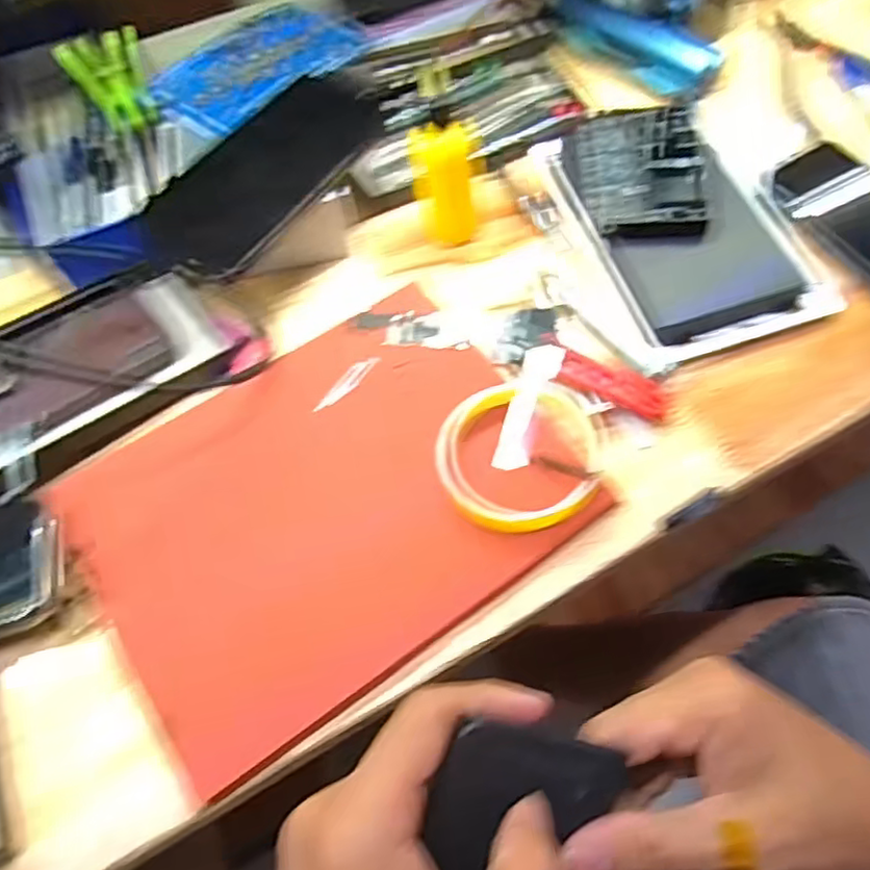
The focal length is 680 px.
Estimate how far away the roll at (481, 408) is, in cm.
36.2
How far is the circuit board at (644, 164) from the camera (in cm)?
43.9
